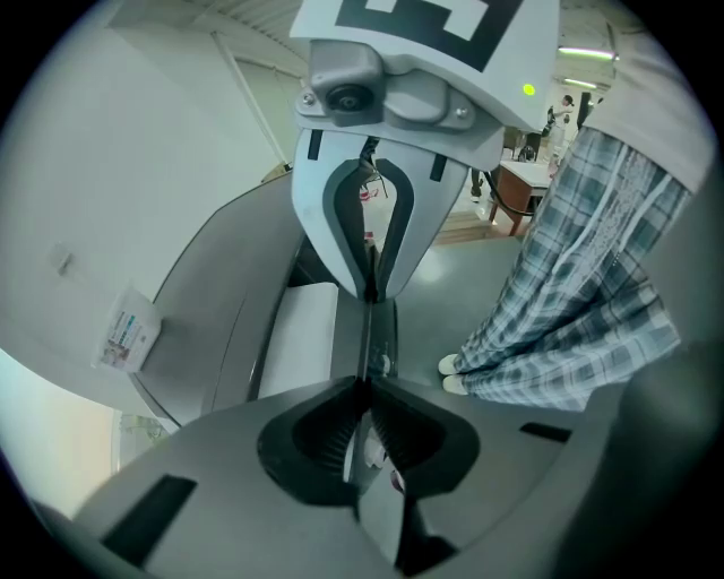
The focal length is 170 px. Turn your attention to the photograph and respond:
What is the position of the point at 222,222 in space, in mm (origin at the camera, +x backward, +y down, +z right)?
(-375, -195, -375)

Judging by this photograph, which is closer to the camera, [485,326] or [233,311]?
[233,311]

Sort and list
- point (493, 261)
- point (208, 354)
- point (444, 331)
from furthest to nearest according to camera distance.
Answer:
point (493, 261) → point (444, 331) → point (208, 354)

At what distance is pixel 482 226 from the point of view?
1.383m

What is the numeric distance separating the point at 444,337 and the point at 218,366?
103.8 centimetres

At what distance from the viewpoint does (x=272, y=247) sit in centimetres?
20.3

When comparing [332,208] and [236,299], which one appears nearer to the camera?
[332,208]

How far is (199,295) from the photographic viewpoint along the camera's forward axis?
8.12 inches

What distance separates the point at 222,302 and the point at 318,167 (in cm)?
19.1

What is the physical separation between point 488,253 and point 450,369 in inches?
37.82

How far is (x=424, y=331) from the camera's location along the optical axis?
98.3 centimetres

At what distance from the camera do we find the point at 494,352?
1.755ft

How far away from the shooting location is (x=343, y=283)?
12.6 centimetres

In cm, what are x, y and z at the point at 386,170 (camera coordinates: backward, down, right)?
(-8.3, -6.9, 1.5)

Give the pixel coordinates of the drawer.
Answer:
(298, 340)

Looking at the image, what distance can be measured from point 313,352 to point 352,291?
0.231ft

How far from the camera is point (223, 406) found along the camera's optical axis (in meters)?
0.106

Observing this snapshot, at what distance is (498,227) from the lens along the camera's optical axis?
1.286 metres
